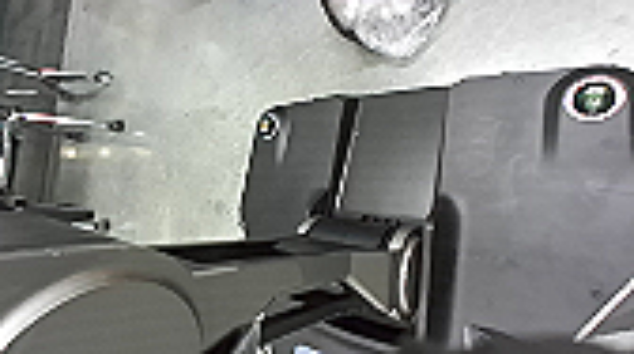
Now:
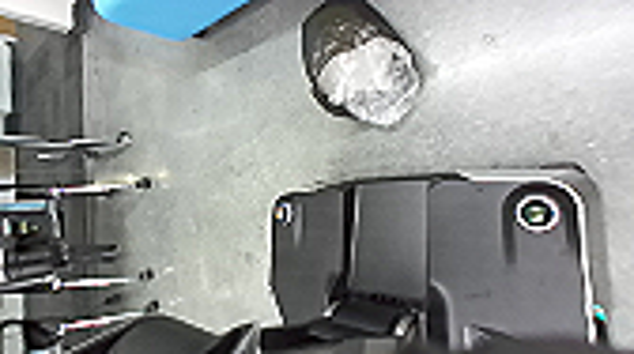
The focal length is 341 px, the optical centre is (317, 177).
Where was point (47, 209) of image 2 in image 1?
[3, 130]
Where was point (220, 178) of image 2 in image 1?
[201, 121]
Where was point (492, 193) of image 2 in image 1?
[534, 85]
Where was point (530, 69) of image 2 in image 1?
out of view
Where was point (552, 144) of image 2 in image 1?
hidden
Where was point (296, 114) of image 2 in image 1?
[296, 50]
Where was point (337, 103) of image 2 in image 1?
[346, 25]
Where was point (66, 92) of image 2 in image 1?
[49, 30]
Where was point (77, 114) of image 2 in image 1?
[57, 54]
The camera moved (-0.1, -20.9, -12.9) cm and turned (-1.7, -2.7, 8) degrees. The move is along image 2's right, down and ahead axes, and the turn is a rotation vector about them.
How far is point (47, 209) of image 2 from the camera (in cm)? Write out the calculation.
In image 1: (3, 130)
Lens distortion: small
With the camera's turn undone = (3, 130) rotated by (1.7, 2.7, -8) degrees = (27, 163)
Shift in y = 163 − 209 = -46 px
Pixels from centre = 163 − 177 = -14 px
Depth = (focal length × move down − pixels from centre × move ahead) / shift = (341 × (-20.9) − (-14) × (-12.9)) / (-46) = (-7126.9 − 180.6) / (-46) = -7307.5 / (-46) = 158.9 cm
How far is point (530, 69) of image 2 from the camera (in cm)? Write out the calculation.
In image 1: out of view, so can't triangulate
Depth by eye ≈ 77.8 cm
